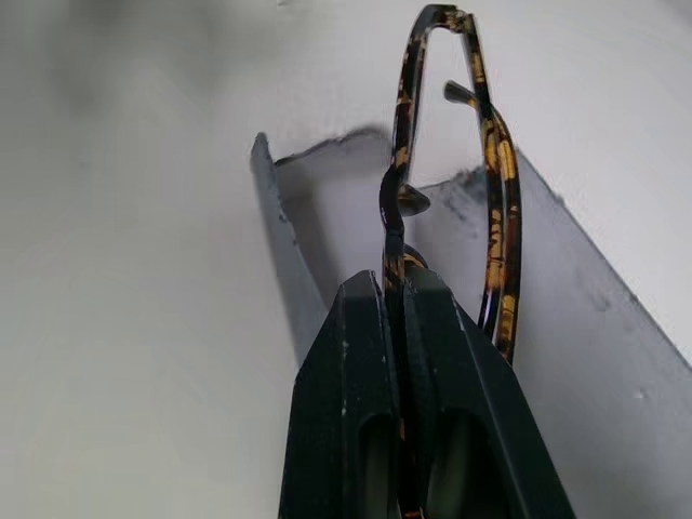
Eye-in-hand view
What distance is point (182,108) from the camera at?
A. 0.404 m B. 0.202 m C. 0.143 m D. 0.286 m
B
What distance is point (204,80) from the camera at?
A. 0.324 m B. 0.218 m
B
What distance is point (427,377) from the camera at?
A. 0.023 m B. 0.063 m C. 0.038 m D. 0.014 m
B
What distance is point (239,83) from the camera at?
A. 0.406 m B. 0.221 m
B
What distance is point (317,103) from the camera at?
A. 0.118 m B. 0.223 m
B
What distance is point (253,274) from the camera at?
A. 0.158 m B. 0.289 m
A
